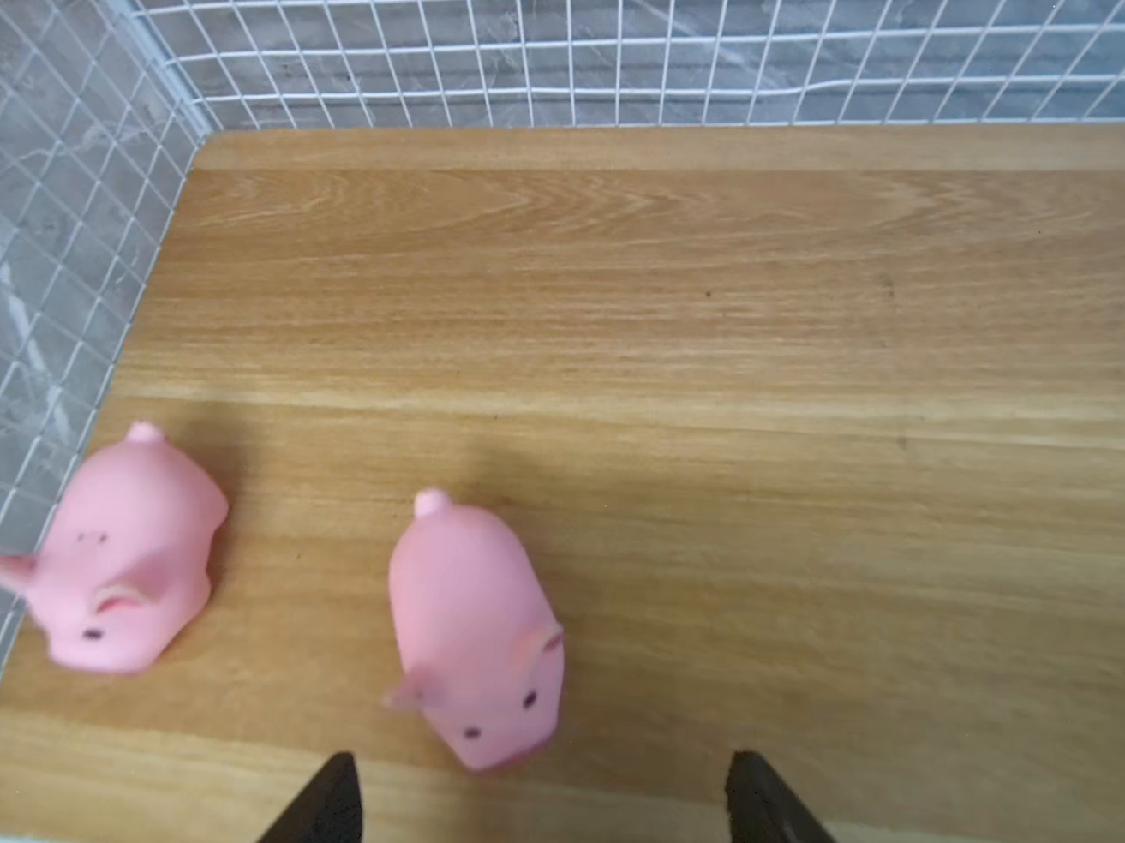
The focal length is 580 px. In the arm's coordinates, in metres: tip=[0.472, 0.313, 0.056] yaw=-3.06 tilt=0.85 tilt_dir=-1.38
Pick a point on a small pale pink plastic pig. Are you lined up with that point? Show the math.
Small pale pink plastic pig: pixel (114, 581)
Spot straight below the gripper: (552, 763)
Error right in the image ~ -0.085 m
Error up in the image ~ 0.032 m
Image right, in the arm's axes = (cos(yaw), sin(yaw)) = (cos(-3.06), sin(-3.06)) = (-0.997, -0.082)
Image up, in the arm's axes = (-sin(yaw), cos(yaw)) = (0.082, -0.997)
Move = error right * image right + error up * image up = -0.085 * (-0.997, -0.082) + 0.032 * (0.082, -0.997) = (0.087, -0.025) m
Target = tip + move = (0.472, 0.313) + (0.087, -0.025) = (0.559, 0.288) m
Distance to move = sqrt(0.087**2 + (-0.025)**2) = 0.091 m
Lined up (within 0.02 m)? 0.091 >= 0.02, so no
